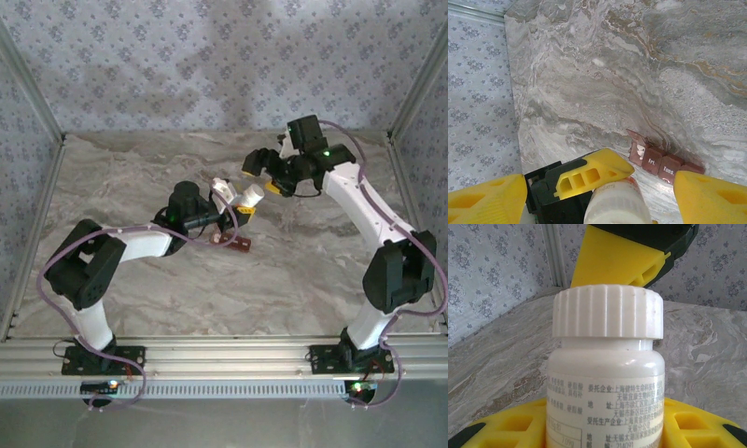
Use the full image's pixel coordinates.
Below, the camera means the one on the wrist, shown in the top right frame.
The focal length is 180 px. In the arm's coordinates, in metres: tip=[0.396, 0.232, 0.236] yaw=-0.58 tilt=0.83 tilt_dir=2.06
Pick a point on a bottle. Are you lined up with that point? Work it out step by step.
Bottle: pixel (616, 205)
Going straight down, the gripper lands at: (709, 127)
Gap right in the image ≈ 0.004 m
Gap up in the image ≈ -0.015 m
Image right, in the arm's axes = (cos(yaw), sin(yaw)) = (cos(-0.58), sin(-0.58)) = (0.836, -0.548)
Image up, in the arm's axes = (-sin(yaw), cos(yaw)) = (0.548, 0.836)
Move = gap right · image right + gap up · image up = 0.004 · (0.836, -0.548) + (-0.015) · (0.548, 0.836) = (-0.005, -0.015) m
New position = tip + move = (0.396, 0.232) + (-0.005, -0.015) = (0.391, 0.217) m
Length of the move = √((-0.005)² + (-0.015)²) = 0.016 m
Lined up (within 0.02 m)? 0.016 < 0.02, so yes
